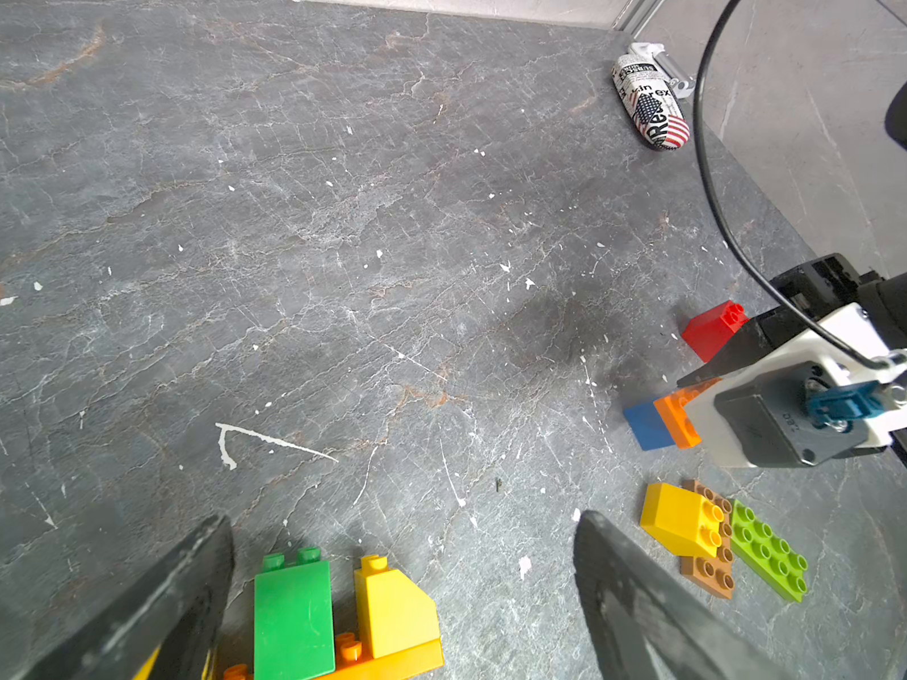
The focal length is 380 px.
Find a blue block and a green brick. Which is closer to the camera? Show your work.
Blue block: at (649, 428), depth ≈ 27.7 cm
Green brick: at (293, 591), depth ≈ 16.0 cm
Comparison: 16.0 < 27.7
Closer: green brick
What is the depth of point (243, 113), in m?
0.30
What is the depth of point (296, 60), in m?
0.35
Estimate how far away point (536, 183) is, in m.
0.38
